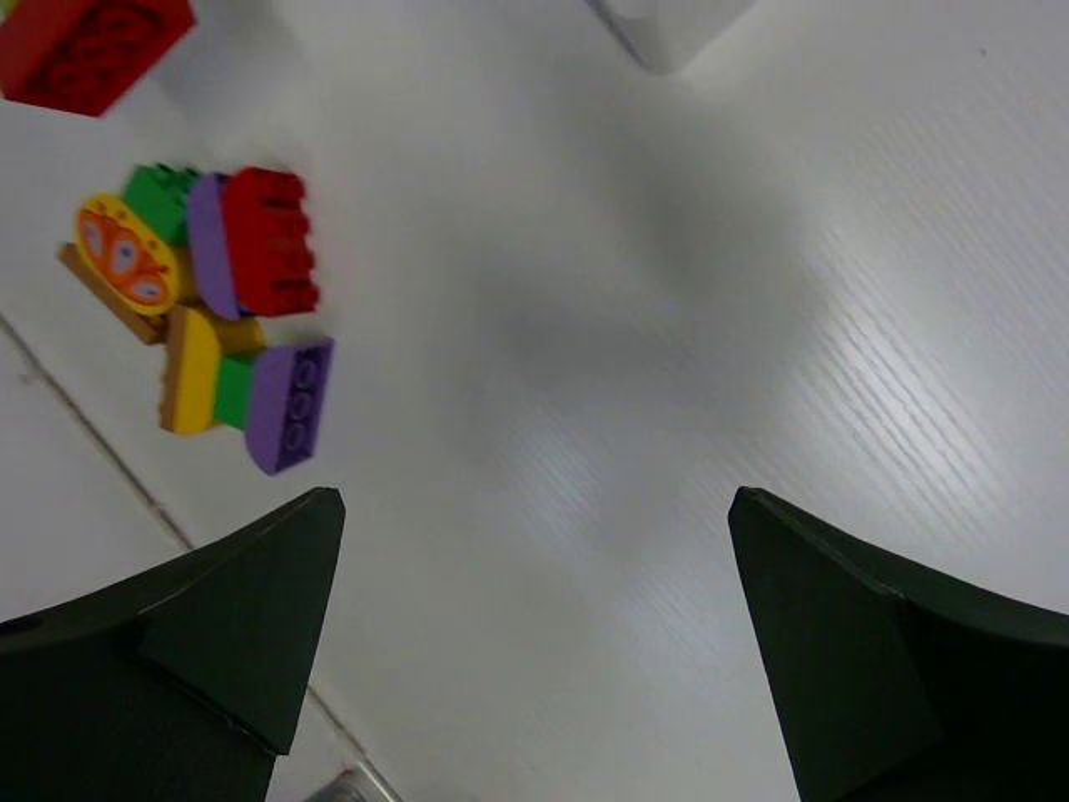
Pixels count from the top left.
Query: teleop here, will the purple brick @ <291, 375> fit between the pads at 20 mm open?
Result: No
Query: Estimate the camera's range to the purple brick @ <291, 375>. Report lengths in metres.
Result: About 0.292 m
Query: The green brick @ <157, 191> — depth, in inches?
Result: About 11.4 in
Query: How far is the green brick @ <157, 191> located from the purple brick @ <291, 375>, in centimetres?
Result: About 10.0 cm
